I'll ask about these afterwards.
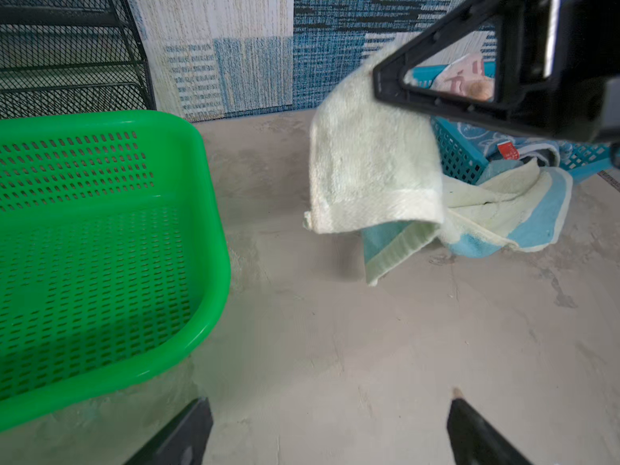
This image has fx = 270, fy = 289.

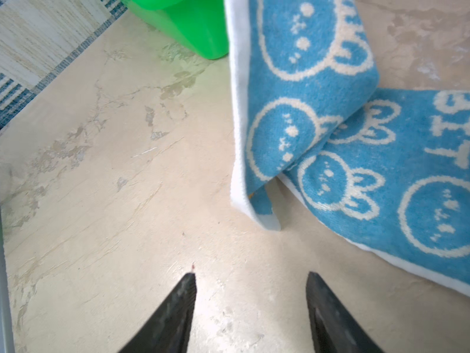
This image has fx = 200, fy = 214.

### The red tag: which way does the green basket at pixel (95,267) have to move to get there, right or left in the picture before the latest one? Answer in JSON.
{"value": "right"}

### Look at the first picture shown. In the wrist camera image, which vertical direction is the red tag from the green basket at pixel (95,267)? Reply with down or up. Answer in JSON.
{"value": "up"}

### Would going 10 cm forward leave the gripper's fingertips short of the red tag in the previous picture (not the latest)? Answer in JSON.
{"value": true}

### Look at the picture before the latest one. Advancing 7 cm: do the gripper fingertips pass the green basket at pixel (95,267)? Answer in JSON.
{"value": false}

